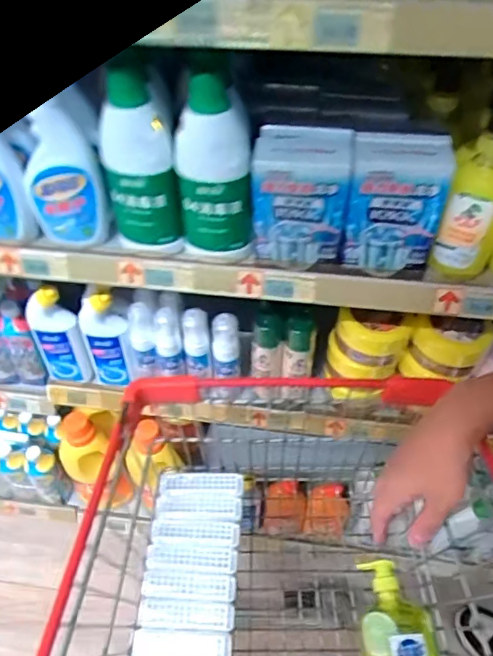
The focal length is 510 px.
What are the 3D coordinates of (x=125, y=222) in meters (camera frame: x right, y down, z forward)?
(-0.156, -0.135, 0.660)

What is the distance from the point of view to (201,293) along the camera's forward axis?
71.0cm

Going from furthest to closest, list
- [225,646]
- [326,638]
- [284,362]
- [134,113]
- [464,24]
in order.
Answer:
[284,362] → [326,638] → [225,646] → [134,113] → [464,24]

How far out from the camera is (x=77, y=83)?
61.9 cm

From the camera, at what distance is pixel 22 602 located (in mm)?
1182

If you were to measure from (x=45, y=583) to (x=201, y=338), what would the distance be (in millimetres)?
790

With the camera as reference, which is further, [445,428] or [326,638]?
[326,638]

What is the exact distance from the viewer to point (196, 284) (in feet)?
2.31

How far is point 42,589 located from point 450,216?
1189 millimetres

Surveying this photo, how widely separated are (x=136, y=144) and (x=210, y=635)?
0.59 metres

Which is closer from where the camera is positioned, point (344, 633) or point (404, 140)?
point (404, 140)

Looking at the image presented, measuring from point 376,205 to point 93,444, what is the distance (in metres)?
0.72

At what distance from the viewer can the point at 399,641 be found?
64.1 centimetres

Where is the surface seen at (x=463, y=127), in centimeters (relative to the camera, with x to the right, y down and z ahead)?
(27.7, -25.5, 65.5)

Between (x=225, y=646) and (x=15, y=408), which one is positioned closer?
(x=225, y=646)

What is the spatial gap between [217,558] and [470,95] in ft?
2.21

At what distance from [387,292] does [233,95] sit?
1.027ft

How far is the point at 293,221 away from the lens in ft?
2.02

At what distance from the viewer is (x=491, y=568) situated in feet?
3.58

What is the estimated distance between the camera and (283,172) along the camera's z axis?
555 mm

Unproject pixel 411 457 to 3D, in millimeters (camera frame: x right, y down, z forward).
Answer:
(153, 120, 476)

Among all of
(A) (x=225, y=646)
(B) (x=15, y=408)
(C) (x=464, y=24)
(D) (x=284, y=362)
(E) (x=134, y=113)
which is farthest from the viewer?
(B) (x=15, y=408)

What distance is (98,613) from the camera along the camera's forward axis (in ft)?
3.64
